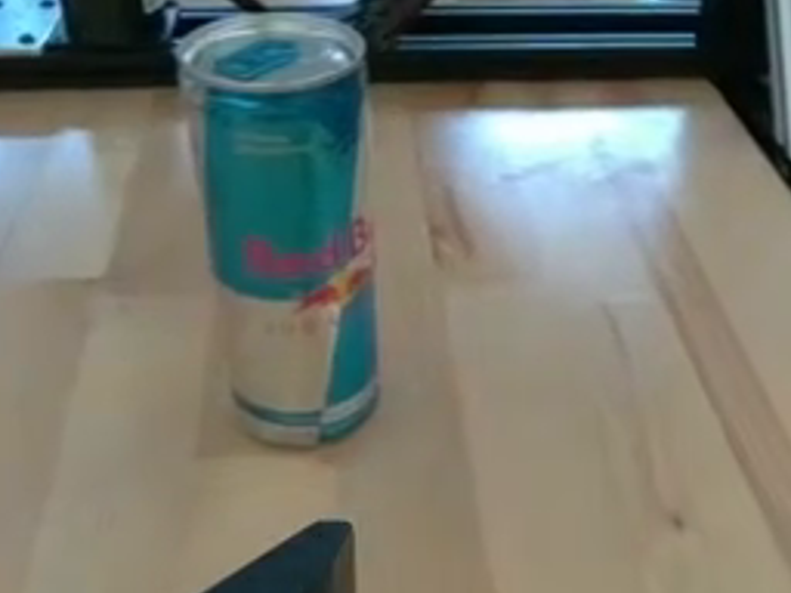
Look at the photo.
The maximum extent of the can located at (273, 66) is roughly 14 centimetres.
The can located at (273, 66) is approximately 5 centimetres in width.
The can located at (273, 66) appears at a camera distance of 28 centimetres.
